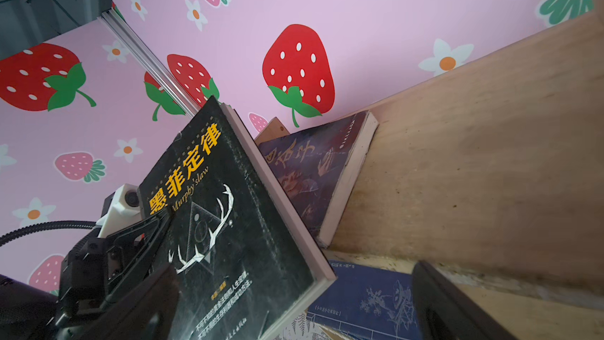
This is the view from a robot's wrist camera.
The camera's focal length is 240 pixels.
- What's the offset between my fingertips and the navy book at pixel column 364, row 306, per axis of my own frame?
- 9.0cm to the right / 23.7cm down / 13.2cm forward.
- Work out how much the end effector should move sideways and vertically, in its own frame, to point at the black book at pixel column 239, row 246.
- 4.1cm to the left / 5.1cm down.
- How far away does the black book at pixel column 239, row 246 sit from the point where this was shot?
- 17.0cm.
